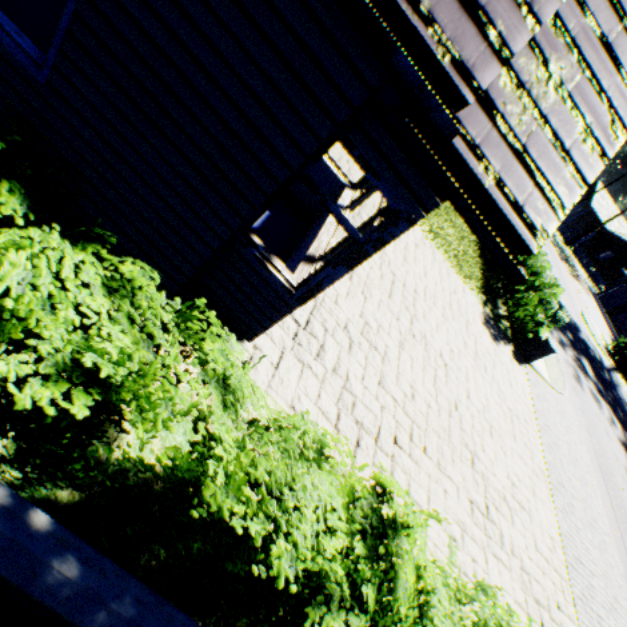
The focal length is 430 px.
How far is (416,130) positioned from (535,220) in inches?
46.8

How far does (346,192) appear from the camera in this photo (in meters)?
7.94

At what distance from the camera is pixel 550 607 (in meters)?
7.99

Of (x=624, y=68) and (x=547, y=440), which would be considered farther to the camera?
(x=547, y=440)

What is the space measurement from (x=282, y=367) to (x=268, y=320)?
84 cm

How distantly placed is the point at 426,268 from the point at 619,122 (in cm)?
864

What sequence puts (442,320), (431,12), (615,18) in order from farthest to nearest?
(442,320), (615,18), (431,12)

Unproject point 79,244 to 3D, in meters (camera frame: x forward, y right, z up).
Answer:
(2.38, -1.36, 0.39)

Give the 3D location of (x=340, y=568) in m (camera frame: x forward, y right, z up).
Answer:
(2.39, 0.15, -1.49)

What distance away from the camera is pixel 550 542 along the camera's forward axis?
373 inches

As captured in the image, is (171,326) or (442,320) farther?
(442,320)

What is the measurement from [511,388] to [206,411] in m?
12.3

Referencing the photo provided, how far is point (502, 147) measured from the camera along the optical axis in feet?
11.5

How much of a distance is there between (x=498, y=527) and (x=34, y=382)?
8.66m

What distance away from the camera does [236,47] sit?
10.9ft

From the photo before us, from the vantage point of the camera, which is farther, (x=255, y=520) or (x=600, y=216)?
(x=600, y=216)

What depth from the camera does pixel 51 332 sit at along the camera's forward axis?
1.96m

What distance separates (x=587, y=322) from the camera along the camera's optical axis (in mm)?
34609

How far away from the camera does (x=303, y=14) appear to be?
3.14m

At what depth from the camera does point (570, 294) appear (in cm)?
3620

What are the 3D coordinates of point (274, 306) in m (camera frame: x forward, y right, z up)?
(5.16, -0.50, 0.07)

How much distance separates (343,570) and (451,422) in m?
6.96

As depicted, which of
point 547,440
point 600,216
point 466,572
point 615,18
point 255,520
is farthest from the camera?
point 600,216
